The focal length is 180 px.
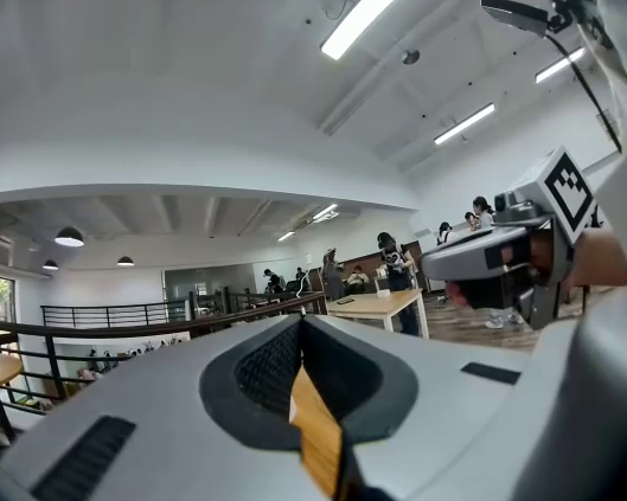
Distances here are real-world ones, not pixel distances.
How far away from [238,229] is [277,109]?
5.287 meters

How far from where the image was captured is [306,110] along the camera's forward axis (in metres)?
2.380

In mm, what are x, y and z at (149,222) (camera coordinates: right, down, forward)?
(-5131, -770, 4280)

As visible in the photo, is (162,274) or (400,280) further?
(162,274)

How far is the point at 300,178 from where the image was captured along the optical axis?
2.138 metres

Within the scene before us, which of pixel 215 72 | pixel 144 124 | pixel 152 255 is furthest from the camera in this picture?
pixel 152 255

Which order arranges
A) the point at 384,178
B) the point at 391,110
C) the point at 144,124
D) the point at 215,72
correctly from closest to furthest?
the point at 144,124
the point at 215,72
the point at 391,110
the point at 384,178

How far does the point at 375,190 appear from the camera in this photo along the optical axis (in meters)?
3.142

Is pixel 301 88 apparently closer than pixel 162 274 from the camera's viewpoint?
Yes

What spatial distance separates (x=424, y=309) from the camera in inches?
134.55

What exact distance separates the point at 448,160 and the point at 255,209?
5.481 metres

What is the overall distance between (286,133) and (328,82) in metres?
1.011

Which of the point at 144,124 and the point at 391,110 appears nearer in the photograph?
the point at 144,124

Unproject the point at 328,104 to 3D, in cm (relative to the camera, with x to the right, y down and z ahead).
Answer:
(29.7, -230.8, 231.8)

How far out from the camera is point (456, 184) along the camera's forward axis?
344.6cm

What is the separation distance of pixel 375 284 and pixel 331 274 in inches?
89.27

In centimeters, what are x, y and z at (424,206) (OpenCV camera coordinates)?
(286.2, -105.2, 415.0)

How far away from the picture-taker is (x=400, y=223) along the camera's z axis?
4831 mm

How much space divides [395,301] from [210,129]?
9.211ft

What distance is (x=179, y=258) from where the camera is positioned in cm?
538.4

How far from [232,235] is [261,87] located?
226.40 inches

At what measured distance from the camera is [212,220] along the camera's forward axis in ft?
17.428

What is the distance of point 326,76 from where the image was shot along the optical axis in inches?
71.60
